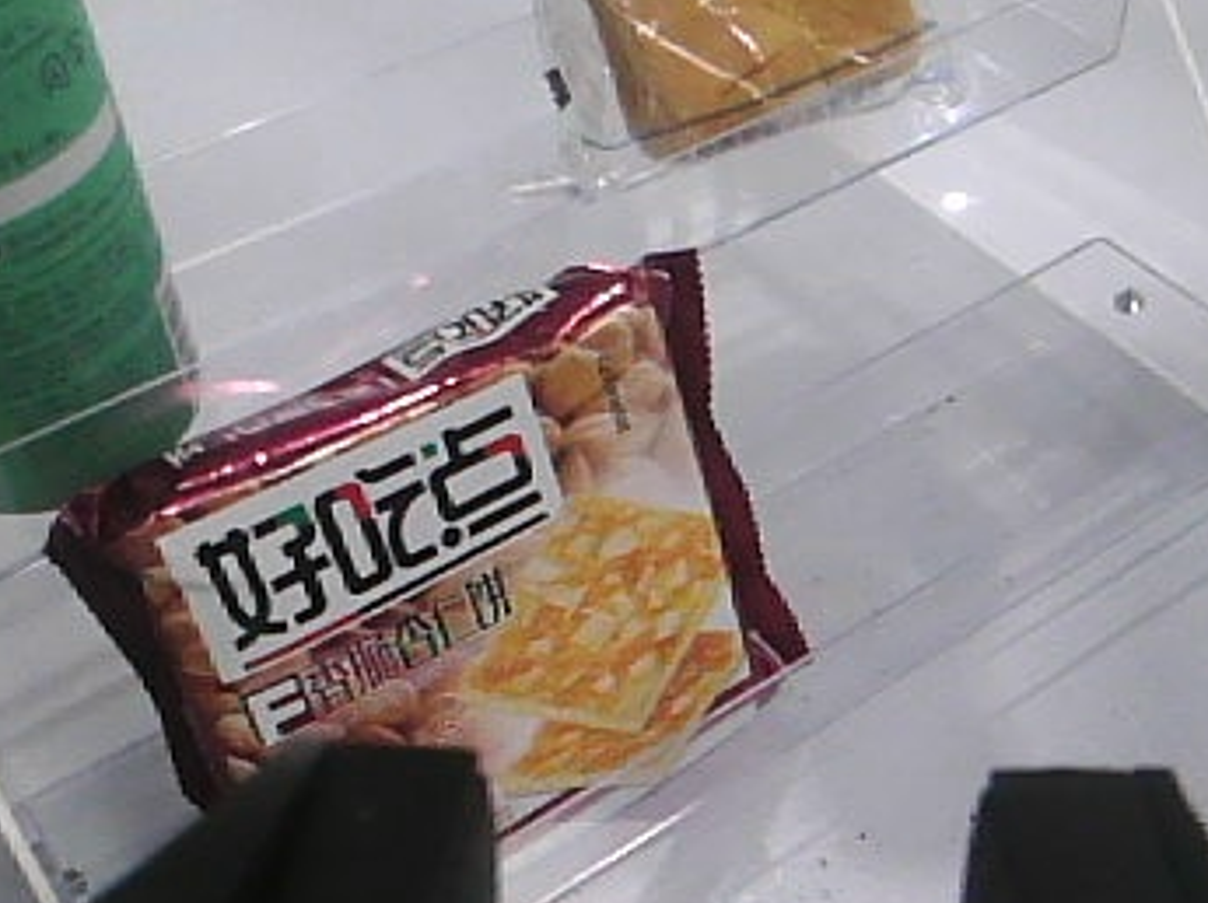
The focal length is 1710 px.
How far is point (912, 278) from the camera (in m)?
0.573
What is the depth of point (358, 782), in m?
0.109
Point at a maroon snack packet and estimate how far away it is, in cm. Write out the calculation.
Location: (481, 544)
Edge pixels: (167, 729), (734, 462)
Size in the image = sqrt((734 - 167)^2 + (729 - 462)^2) = 627 px
Physical size ≈ 13.7 cm
Depth = focal length * physical size / size in the image = 1710 * 13.7 / 627 = 37.4 cm
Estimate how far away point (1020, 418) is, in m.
0.524
